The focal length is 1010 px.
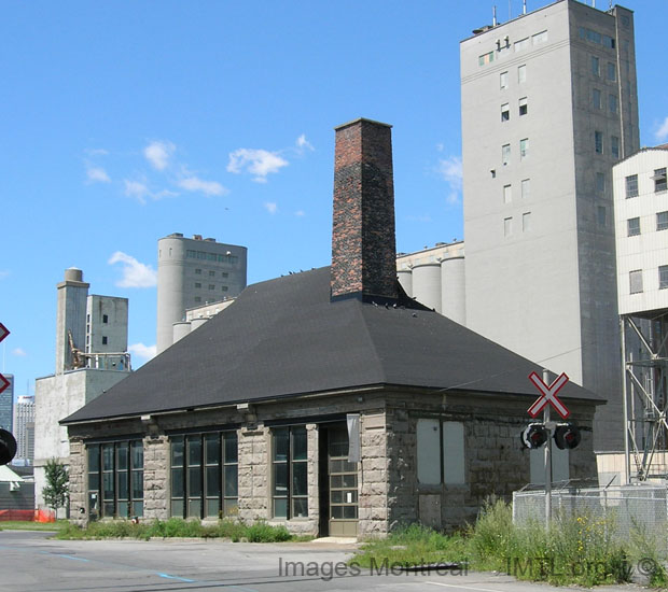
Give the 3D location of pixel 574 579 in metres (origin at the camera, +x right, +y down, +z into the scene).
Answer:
(4.43, 5.22, 18.50)

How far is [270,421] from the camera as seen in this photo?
32562mm

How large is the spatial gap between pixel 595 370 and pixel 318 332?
132ft

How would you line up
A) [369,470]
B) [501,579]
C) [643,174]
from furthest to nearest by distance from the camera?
[643,174] > [369,470] > [501,579]

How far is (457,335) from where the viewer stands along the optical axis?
36875 mm

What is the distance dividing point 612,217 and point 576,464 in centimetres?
4276

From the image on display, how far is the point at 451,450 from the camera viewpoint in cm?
3109

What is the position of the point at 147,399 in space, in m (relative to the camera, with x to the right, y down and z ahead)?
(-7.13, 3.97, 38.38)

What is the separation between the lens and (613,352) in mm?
71938

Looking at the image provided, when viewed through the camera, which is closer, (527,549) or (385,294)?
(527,549)

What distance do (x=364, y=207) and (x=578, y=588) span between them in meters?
20.1

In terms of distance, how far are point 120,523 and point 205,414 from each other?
573 cm

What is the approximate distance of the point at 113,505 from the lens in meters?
39.5

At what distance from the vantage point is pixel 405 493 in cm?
2944

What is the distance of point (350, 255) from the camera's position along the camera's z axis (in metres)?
36.0

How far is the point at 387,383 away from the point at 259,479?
21.6 feet

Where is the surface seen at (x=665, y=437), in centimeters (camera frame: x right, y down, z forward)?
(1980, 847, 6012)

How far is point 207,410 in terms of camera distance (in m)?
34.8

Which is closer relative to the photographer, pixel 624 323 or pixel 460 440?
pixel 460 440

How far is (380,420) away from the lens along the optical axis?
96.1 ft

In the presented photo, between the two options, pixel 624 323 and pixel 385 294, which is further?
pixel 624 323

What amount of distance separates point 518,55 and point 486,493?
52.9 meters

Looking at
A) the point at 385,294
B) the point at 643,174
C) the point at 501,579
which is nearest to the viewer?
the point at 501,579
